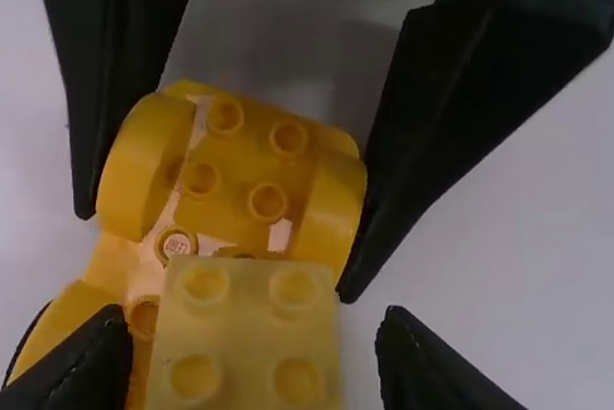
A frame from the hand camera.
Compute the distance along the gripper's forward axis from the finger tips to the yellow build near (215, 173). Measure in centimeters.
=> 2.8
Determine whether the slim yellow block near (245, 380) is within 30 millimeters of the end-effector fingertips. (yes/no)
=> yes
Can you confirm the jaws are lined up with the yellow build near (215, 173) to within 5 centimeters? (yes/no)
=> yes
